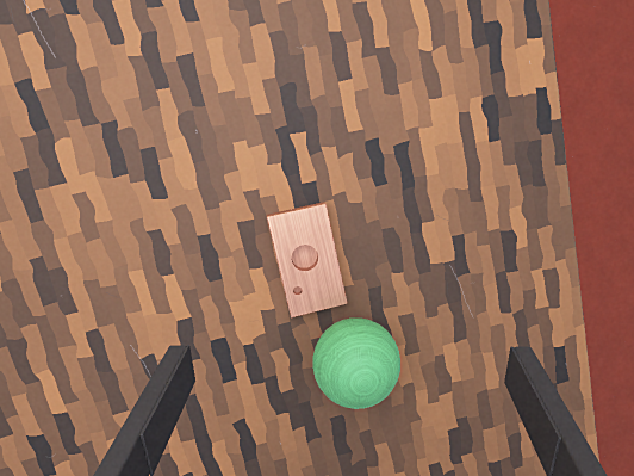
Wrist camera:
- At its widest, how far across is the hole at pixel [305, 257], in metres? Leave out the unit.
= 0.02
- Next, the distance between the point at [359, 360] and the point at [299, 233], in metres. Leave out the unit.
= 0.09
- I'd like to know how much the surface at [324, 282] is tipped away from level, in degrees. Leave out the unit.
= 0
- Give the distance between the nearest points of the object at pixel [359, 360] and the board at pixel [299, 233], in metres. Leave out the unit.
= 0.01
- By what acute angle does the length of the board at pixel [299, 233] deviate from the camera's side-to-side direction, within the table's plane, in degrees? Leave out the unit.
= 78
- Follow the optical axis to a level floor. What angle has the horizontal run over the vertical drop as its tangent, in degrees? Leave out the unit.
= 11
